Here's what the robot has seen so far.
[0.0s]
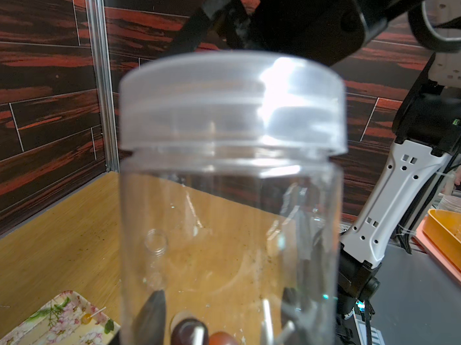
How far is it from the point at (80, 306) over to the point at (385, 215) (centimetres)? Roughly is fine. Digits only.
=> 54
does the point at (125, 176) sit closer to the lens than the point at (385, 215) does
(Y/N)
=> Y
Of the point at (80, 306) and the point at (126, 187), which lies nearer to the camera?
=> point at (126, 187)
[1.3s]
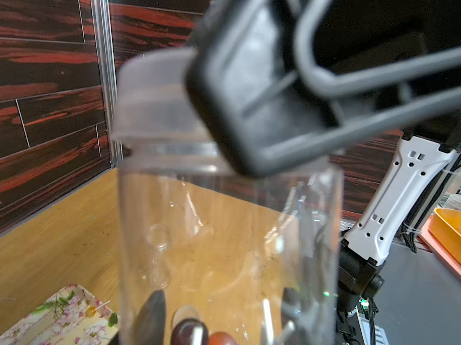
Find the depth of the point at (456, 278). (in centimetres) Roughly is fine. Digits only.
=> 58
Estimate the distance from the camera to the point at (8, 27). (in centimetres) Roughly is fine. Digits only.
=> 43
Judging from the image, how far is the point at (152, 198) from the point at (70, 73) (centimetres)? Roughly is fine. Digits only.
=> 72
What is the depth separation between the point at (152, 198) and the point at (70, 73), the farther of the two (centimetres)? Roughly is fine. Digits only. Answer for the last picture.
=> 52
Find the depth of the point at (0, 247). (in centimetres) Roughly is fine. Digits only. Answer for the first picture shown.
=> 45
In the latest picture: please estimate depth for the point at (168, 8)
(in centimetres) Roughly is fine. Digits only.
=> 60
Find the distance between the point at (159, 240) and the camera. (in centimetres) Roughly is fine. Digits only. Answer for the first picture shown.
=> 7
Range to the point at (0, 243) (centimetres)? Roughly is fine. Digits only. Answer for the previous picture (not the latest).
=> 46
